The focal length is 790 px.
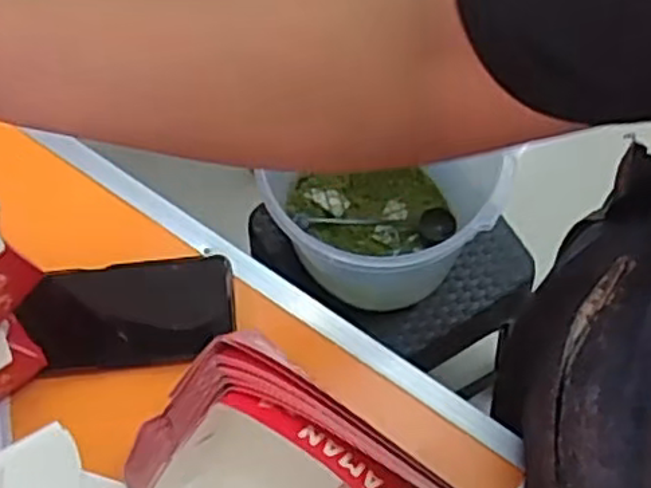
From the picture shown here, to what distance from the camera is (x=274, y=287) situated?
601mm

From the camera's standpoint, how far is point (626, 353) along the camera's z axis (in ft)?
1.24

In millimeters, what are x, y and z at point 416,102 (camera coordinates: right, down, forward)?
(43, -63, 380)

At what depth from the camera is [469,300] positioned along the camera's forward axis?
3.166 ft

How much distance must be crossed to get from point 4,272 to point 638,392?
14.35 inches

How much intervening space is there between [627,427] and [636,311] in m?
0.06

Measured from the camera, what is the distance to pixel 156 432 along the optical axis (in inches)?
19.38

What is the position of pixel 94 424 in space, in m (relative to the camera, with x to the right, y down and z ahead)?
(-0.164, 0.130, 0.558)

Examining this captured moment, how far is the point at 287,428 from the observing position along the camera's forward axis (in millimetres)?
438

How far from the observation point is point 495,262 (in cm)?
97.7

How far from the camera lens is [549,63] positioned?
334 millimetres

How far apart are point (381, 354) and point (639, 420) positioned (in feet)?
0.84

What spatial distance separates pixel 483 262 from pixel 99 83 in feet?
2.29

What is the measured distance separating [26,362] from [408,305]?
1.684 feet

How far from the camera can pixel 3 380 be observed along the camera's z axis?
21.14 inches

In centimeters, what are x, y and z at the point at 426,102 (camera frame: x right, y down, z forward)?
(4.7, -6.3, 38.1)

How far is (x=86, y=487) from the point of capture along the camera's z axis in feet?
1.59
